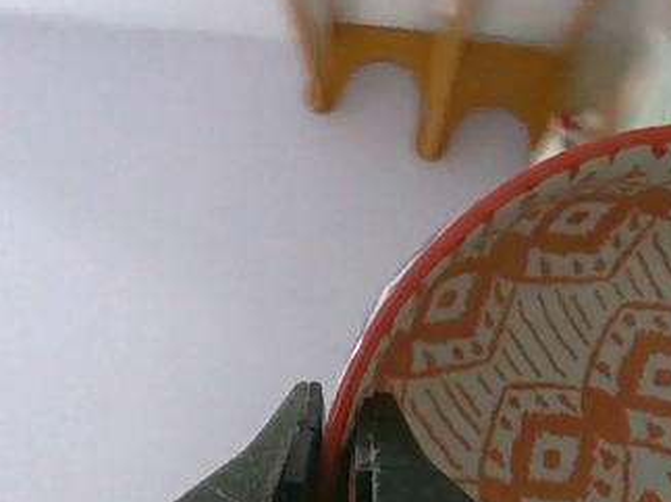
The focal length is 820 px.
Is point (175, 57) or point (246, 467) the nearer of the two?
point (246, 467)

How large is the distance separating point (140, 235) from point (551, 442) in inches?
34.46

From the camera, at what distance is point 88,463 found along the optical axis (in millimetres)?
982

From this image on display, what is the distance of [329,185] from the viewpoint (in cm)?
100.0

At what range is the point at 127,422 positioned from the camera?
984 millimetres

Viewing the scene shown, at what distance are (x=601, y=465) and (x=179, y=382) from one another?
84.4 cm

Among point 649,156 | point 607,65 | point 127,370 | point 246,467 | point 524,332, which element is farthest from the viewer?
point 127,370

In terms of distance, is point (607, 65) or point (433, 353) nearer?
point (433, 353)

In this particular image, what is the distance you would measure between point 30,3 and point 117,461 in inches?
21.95

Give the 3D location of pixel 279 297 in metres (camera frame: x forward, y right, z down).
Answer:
(0.989, -0.067, 0.057)

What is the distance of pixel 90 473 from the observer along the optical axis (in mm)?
980

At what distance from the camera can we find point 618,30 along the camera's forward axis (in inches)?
28.60

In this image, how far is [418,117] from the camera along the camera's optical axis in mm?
995

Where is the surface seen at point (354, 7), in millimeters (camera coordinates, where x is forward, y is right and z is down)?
(945, 22, -276)

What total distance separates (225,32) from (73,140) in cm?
22.8

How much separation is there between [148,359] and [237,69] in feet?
1.214

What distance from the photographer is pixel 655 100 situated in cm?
42.3

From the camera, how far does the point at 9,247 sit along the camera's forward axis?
3.347 feet

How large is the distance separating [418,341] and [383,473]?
0.243 ft

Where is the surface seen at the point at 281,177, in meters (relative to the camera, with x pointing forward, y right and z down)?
(1.005, -0.065, -0.088)

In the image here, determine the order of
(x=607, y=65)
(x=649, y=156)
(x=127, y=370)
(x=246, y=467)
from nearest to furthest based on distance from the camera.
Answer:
(x=246, y=467) < (x=649, y=156) < (x=607, y=65) < (x=127, y=370)

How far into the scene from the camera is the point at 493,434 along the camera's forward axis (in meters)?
0.180

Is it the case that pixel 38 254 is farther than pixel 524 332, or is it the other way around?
pixel 38 254
